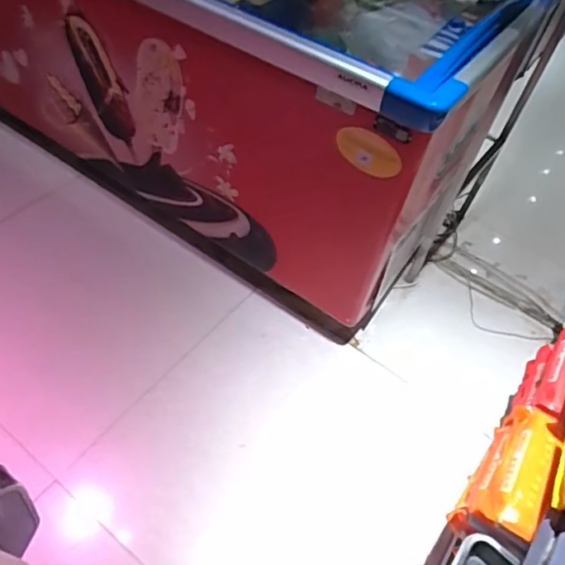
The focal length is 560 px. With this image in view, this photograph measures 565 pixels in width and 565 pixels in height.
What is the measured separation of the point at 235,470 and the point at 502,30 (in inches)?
46.31

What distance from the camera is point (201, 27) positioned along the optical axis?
126.6cm

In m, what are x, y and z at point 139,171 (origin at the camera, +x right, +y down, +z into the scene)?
(-0.452, -0.350, 1.732)

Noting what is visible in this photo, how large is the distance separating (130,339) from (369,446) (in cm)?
72.8

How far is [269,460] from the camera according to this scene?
1.477m

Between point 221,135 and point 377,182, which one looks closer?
point 377,182

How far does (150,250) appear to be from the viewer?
5.840ft

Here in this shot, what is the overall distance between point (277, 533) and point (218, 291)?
0.662 metres

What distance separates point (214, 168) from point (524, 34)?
78.2 cm

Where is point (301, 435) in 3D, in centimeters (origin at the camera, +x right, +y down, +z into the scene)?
(4.7, 40.7, 152.9)

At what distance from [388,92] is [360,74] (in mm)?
63

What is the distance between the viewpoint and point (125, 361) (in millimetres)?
1570

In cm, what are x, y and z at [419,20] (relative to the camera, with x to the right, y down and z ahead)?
(30.4, -58.5, 124.6)

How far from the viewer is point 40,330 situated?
1.637 m

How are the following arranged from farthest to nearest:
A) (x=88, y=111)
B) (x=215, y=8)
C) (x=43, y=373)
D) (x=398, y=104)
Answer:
(x=88, y=111)
(x=43, y=373)
(x=215, y=8)
(x=398, y=104)

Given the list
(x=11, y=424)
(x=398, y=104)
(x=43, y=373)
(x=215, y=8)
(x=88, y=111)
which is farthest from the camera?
(x=88, y=111)

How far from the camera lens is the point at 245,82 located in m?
1.226

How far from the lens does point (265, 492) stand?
1425 millimetres

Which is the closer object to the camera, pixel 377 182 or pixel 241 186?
pixel 377 182

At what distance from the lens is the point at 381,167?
117.9 centimetres

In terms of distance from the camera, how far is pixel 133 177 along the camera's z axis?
1783mm

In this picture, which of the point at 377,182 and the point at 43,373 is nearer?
the point at 377,182

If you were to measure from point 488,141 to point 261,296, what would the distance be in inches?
31.97
